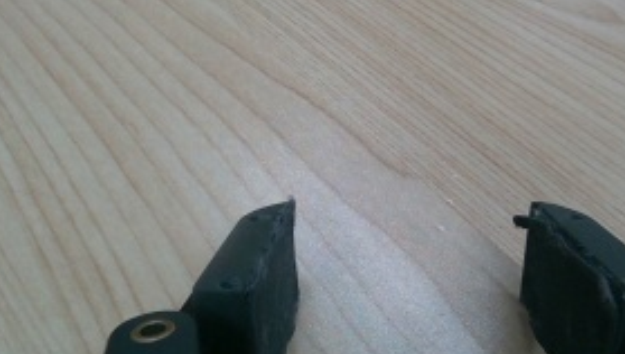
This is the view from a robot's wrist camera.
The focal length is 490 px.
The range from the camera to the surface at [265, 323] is 7.2 centimeters.
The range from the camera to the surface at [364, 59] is 15.1 centimeters.
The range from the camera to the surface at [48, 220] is 12.9 centimeters.
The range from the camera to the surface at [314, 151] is 13.2 centimeters.
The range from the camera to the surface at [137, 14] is 17.3 centimeters.
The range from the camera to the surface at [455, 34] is 15.4 centimeters.
